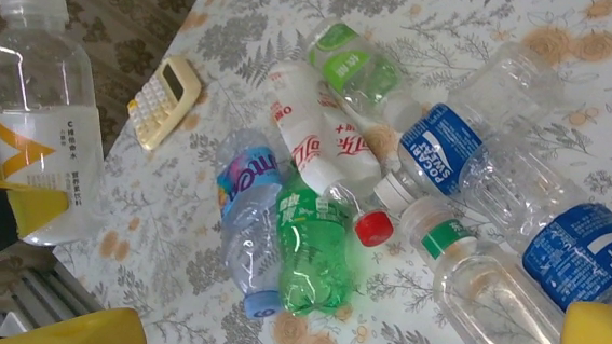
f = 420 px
(1) In the camera's frame, what displacement brings the red cap at (372, 225) to where the white cap at (390, 190) is? Give left/right, up/down and forward/back.
[A] right by 1.4 cm; down by 2.8 cm; forward by 0.2 cm [B] right by 1.4 cm; up by 2.8 cm; forward by 0.2 cm
Solution: B
(2) For moving the green bottle to the white cap at (390, 190), state the direction in the image: up or down.
[A] up [B] down
Solution: A
(3) moving the gripper 42 cm forward: do the fingertips end up short of the green bottle?
[A] No [B] Yes
Solution: A
(4) which way from the green bottle is the gripper in the image, left or right?
[A] left [B] right
Solution: B
